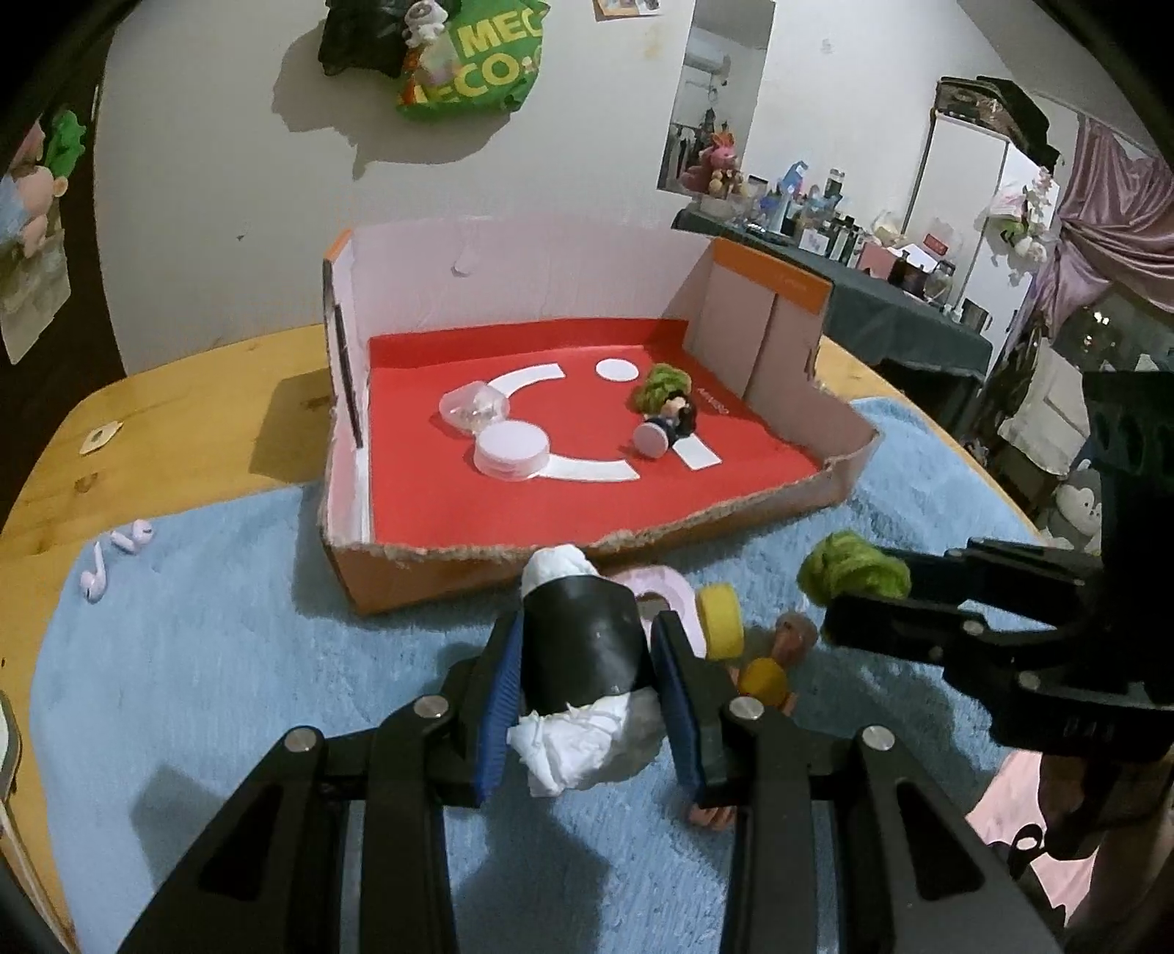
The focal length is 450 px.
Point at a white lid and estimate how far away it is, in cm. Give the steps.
Position in the image: (512, 453)
Edge pixels: (474, 445), (549, 453)
Span in the image = sqrt((549 - 474)**2 + (453 - 445)**2) = 75 px
Real span ~ 3.9 cm
Distance from the camera = focal length * real span / span in the image = 450 * 3.9 / 75 = 23.4 cm
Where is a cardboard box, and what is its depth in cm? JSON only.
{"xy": [456, 580], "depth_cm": 15.2}
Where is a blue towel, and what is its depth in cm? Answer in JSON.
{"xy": [221, 661], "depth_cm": 13.0}
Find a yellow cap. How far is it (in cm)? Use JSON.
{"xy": [720, 621], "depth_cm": 15.8}
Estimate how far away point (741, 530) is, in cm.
22.3
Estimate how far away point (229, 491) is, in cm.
20.0
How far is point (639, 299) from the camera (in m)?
0.331
